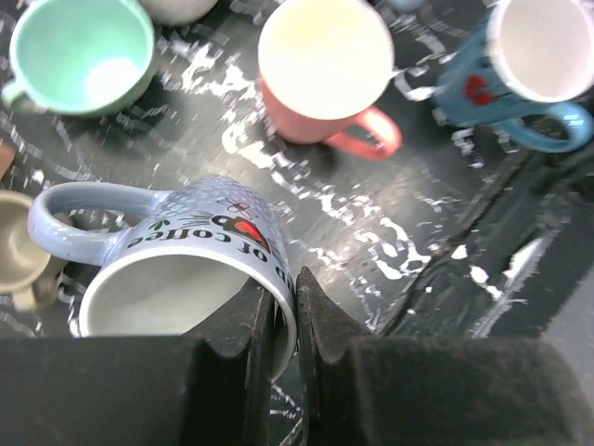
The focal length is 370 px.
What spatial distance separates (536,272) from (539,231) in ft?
0.13

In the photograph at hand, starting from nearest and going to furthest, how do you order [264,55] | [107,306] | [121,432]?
[121,432] < [107,306] < [264,55]

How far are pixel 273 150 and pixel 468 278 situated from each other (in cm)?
21.6

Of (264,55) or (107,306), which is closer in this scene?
(107,306)

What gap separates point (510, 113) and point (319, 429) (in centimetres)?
28.6

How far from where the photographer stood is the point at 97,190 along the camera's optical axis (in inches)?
5.54

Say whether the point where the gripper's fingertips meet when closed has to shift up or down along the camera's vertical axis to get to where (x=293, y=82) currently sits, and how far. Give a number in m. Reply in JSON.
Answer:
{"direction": "up", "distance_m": 0.109}

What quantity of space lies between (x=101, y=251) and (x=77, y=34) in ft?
0.78

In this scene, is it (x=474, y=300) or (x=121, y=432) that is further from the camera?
(x=474, y=300)

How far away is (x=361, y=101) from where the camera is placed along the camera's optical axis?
0.23 meters

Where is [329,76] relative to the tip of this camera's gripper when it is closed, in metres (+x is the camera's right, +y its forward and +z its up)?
(0.028, 0.089, 0.117)

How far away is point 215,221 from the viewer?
0.12m

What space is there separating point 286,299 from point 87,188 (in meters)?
0.09

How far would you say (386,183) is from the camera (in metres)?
0.33

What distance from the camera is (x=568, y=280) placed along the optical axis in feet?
1.15

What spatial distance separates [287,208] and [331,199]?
41 millimetres

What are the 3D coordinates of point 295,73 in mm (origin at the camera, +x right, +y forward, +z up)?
(3, 233, 97)

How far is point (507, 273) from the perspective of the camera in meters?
0.34

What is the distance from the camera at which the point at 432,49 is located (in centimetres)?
34.3

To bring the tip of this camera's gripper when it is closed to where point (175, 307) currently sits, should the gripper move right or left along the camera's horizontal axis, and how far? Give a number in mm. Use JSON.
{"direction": "left", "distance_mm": 46}

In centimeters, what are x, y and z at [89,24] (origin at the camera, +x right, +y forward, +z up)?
(-15.2, 27.3, 15.2)

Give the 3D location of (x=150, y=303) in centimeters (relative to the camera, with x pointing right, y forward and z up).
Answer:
(-5.6, 14.4, -3.1)

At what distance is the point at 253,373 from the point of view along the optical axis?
6.5cm

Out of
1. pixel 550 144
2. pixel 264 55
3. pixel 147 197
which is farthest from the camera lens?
pixel 550 144

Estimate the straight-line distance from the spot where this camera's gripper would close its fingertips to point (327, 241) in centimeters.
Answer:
17.9

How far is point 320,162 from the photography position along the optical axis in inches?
12.86

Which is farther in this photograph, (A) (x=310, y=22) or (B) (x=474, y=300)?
(B) (x=474, y=300)
